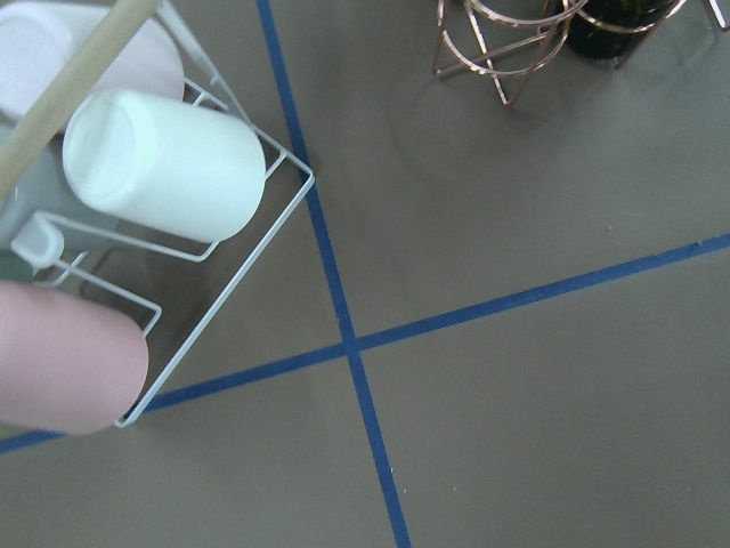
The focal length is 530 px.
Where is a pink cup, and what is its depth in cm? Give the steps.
Location: (74, 359)
Edge pixels: (57, 430), (78, 298)
Span in the image = √((78 - 57)² + (430 - 298)²) = 134 px
Real span ≈ 7.5 cm
Distance from the camera = focal length × real span / span in the image = 530 × 7.5 / 134 = 29.7 cm
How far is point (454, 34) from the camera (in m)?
0.408
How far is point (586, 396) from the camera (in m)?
0.380
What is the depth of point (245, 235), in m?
0.399
